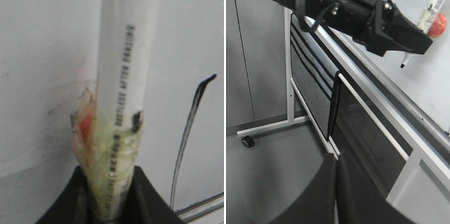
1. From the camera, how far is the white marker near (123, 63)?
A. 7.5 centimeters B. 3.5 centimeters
A
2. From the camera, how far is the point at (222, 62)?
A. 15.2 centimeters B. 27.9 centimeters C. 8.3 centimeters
A
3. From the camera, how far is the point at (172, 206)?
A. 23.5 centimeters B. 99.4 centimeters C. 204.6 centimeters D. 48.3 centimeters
A
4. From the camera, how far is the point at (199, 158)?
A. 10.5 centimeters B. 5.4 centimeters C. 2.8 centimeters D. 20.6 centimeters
D
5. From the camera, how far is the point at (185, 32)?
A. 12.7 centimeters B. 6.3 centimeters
A
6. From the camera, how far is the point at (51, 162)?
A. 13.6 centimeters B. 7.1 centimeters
A
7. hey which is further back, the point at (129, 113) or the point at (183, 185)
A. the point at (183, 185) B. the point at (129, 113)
A
